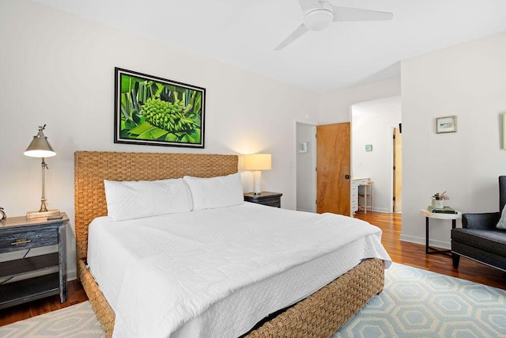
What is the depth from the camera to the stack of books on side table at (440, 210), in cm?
326.3
